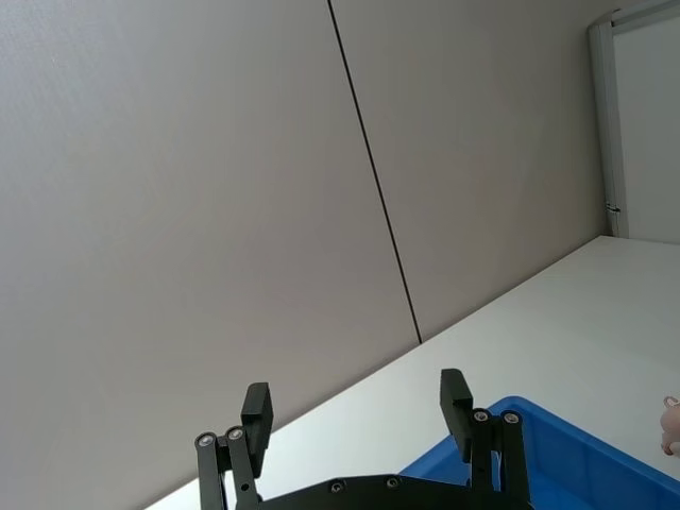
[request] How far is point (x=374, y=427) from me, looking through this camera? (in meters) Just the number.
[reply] 0.469
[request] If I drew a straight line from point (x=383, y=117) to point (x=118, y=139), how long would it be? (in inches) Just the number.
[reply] 11.9
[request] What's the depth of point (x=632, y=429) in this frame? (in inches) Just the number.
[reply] 15.0
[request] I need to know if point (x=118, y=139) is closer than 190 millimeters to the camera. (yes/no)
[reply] no
